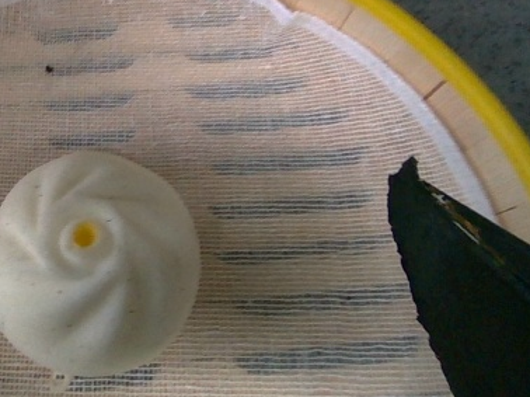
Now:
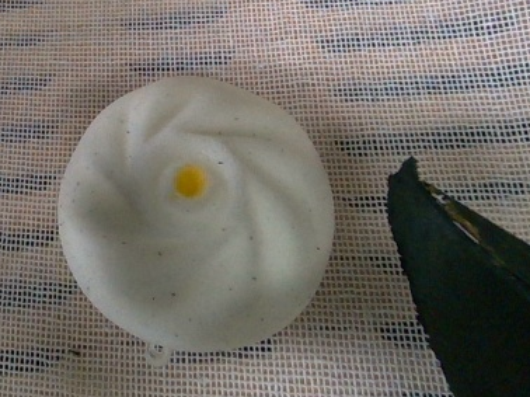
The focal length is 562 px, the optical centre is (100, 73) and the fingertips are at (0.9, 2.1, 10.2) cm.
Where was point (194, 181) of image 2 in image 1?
[88, 235]
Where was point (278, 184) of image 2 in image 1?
[153, 238]
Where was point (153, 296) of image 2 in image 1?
[53, 327]
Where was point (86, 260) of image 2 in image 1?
[2, 299]
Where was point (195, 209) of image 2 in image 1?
[88, 257]
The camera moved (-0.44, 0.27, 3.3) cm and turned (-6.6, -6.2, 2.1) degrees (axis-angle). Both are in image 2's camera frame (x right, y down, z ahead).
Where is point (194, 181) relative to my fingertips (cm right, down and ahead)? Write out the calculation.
In image 1: (88, 235)
Lens distortion: small
Without the rotation = (88, 235) rotated by (6.6, 6.2, -2.1) degrees = (153, 167)
Parallax in x = 153 − 194 = -41 px
Pixels from centre = 153 − 100 = 53 px
Depth = (focal length × move right − pixels from centre × move ahead) / parallax = (562 × (-0.44) − 53 × 3.3) / (-41) = (-247.28 − 174.9) / (-41) = -422.18 / (-41) = 10.3 cm
Right of the camera = (x − centre x) × depth / focal length = (194 − 100) × 10.3 / 562 = 1.7 cm
Down from the camera = (y − centre y) × depth / focal length = (181 − 73) × 10.3 / 562 = 2.0 cm
Offset = (right, down, depth) − fingertips = (1.7, 2.0, 10.3) − (0.9, 2.1, 10.2) = (0.8, -0.1, 0.1) cm
Is that point where the fingertips would close? yes
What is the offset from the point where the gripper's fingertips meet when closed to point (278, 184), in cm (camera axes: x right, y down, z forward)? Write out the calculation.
In image 1: (153, 238)
Lens distortion: small
Without the rotation = (153, 238) rotated by (6.6, 6.2, -2.1) degrees = (218, 169)
Parallax in x = 218 − 278 = -60 px
Pixels from centre = 218 − 100 = 118 px
Depth = (focal length × move right − pixels from centre × move ahead) / parallax = (562 × (-0.44) − 118 × 3.3) / (-60) = (-247.28 − 389.4) / (-60) = -636.68 / (-60) = 10.6 cm
Right of the camera = (x − centre x) × depth / focal length = (278 − 100) × 10.6 / 562 = 3.4 cm
Down from the camera = (y − centre y) × depth / focal length = (184 − 73) × 10.6 / 562 = 2.1 cm
Offset = (right, down, depth) − fingertips = (3.4, 2.1, 10.6) − (0.9, 2.1, 10.2) = (2.5, 0.0, 0.4) cm
Is that point where the fingertips would close? maybe
